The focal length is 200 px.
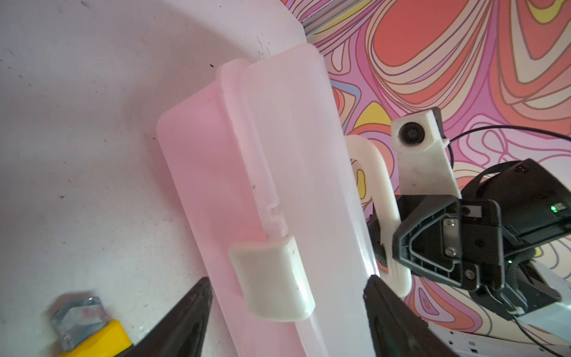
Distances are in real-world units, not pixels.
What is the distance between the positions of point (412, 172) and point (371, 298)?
0.16m

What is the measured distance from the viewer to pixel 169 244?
0.552 ft

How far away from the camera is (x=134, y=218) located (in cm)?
15.1

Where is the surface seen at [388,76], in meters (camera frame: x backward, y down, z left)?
(-0.595, -0.274, -0.303)

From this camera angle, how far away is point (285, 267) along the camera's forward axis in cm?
11.8

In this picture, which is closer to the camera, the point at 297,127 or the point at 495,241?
the point at 297,127

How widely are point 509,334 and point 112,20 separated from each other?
1014 millimetres

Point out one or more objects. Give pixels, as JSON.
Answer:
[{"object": "white latch", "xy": [271, 278]}]

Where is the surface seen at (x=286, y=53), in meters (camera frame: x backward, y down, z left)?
(-0.105, -0.060, 0.000)

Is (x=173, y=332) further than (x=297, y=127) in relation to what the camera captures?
No

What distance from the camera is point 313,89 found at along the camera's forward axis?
106mm

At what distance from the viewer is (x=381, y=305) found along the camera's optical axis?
0.239 feet

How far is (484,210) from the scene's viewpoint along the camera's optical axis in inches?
6.43

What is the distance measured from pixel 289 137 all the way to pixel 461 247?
6.51 inches

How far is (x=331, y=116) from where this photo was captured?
0.11 metres

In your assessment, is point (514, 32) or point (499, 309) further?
point (514, 32)

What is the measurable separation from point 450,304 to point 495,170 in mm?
622

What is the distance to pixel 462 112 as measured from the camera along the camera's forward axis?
0.53 meters
